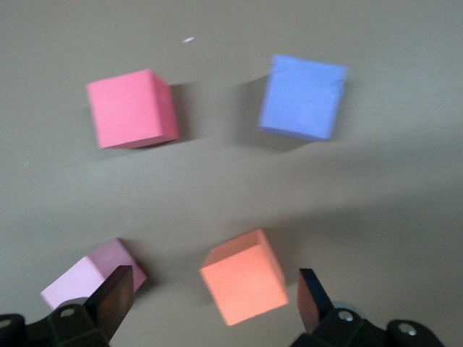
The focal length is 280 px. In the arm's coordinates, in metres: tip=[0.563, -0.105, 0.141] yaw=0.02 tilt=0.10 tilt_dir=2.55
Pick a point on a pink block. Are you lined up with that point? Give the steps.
Pink block: at (90, 277)
Going straight down, the gripper lands at: (235, 228)
Error right in the image ≈ -0.135 m
Error up in the image ≈ -0.035 m
Image right, in the arm's axes = (cos(yaw), sin(yaw)) = (cos(0.02), sin(0.02)) = (1.000, 0.020)
Image up, in the arm's axes = (-sin(yaw), cos(yaw)) = (-0.020, 1.000)
Move = error right × image right + error up × image up = -0.135 × (1.000, 0.020) + (-0.035) × (-0.020, 1.000) = (-0.134, -0.038) m
Target = tip + move = (0.563, -0.105) + (-0.134, -0.038) = (0.429, -0.143) m
Distance to move = √((-0.134)² + (-0.038)²) = 0.139 m
Lined up (within 0.02 m)? 0.139 ≥ 0.02, so no
